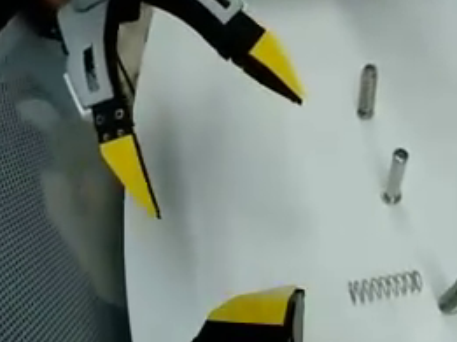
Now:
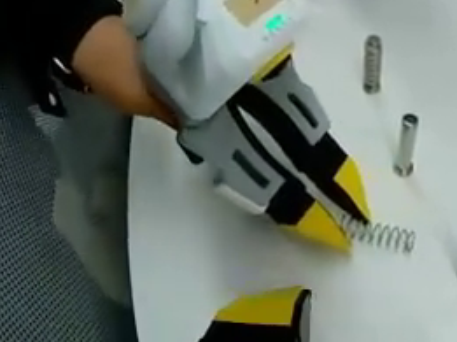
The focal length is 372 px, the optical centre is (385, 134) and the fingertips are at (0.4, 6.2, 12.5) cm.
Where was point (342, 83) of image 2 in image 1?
[337, 103]
